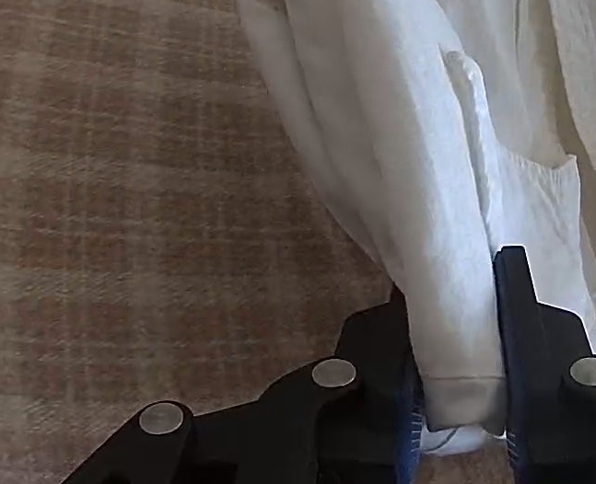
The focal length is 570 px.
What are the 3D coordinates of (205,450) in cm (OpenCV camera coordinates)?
(-1.4, 2.9, 7.5)

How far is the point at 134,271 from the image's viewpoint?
0.16m

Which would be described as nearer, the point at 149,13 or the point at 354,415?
the point at 354,415

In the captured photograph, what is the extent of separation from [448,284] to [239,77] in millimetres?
149

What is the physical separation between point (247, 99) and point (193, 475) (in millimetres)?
160

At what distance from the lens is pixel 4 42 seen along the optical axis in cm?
17.6

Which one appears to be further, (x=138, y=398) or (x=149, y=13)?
(x=149, y=13)

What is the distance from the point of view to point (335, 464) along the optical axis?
71 millimetres

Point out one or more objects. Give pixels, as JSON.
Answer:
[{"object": "white shirt", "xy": [474, 77]}]

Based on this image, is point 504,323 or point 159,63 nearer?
point 504,323

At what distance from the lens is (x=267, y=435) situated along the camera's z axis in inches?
2.84

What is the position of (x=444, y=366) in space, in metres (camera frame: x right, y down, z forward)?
(0.022, 0.020, 0.085)

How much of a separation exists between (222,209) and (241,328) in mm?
40

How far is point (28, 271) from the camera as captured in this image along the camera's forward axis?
148 mm

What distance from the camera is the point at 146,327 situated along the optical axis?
0.516 feet

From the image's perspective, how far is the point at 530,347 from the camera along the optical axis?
0.269 feet

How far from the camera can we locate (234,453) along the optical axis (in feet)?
0.24

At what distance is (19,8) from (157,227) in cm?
10.1
